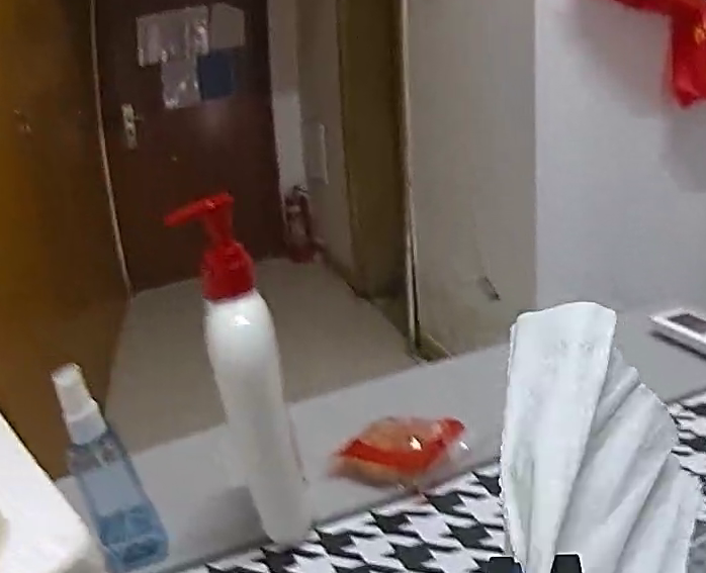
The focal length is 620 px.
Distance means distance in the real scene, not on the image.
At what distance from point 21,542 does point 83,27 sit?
11.721ft

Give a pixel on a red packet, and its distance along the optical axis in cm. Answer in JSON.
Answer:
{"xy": [406, 444], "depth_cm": 39.6}

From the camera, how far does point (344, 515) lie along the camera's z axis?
1.214 feet

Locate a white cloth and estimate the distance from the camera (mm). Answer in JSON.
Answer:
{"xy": [588, 459], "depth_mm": 127}

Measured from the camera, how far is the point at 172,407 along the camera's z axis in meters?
2.231

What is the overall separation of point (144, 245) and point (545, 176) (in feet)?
9.555

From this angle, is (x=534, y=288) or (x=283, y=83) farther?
(x=283, y=83)

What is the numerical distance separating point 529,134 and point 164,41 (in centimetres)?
283.3

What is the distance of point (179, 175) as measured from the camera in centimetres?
367.1

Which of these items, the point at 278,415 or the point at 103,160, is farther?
the point at 103,160

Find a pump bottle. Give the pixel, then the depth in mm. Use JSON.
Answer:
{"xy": [249, 388], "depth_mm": 320}

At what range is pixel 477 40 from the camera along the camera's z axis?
1.519 metres

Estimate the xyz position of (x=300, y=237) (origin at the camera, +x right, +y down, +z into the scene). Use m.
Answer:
(-0.320, -0.294, 3.756)

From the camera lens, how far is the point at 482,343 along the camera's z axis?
1.808 meters

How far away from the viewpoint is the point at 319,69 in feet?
10.249

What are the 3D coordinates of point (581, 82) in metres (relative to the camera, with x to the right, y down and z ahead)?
(0.488, -0.488, 1.317)

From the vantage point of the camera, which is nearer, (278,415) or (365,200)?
(278,415)

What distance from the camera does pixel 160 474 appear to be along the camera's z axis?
1.477 ft

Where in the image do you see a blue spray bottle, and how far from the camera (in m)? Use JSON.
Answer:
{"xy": [107, 479], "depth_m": 0.343}

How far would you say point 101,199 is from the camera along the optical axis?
330.6 centimetres

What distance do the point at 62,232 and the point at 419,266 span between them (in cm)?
136.2
